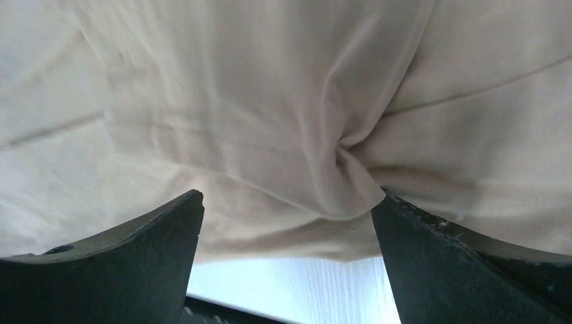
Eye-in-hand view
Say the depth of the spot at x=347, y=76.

12.9 cm.

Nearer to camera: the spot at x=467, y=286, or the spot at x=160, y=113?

The spot at x=467, y=286.

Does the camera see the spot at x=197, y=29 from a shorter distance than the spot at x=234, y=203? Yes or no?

Yes.

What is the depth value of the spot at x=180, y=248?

11.8 cm.

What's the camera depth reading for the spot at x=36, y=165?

28.5 cm.

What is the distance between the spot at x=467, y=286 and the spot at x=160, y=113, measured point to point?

18.3 cm.

